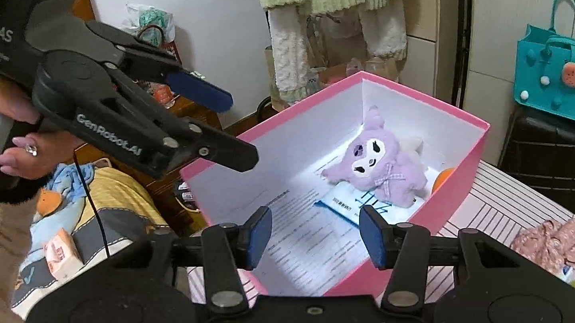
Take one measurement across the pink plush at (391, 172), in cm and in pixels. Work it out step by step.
Actual size ≈ 9.4 cm
Edge pixels: (351, 142), (415, 190)
Apparent size = √((415 - 351)² + (190 - 142)²) = 80 px
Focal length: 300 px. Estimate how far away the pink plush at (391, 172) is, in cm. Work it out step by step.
Distance = focal length × actual size / apparent size = 300 × 9.4 / 80 = 35.2 cm
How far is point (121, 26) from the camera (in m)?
0.91
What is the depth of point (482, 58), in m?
0.86
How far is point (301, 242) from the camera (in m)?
0.33
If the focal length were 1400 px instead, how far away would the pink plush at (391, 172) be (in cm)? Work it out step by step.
Distance = focal length × actual size / apparent size = 1400 × 9.4 / 80 = 164.5 cm
